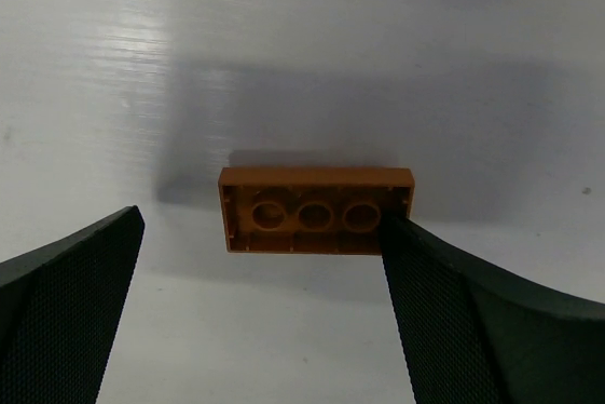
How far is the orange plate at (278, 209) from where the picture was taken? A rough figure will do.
14 cm
